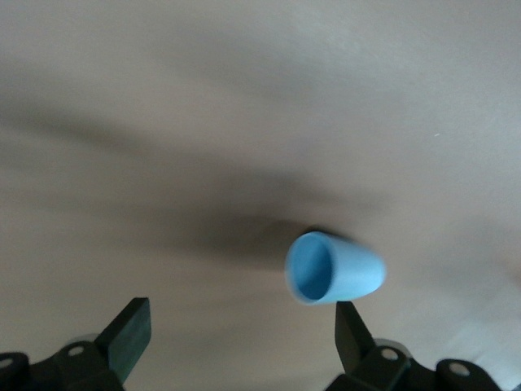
Is the light-blue cup within 4 centimetres of the gripper's line of approach?
no

Along the approach axis only, how far from the fingertips to the light-blue cup in centimeters?
15.0 centimetres

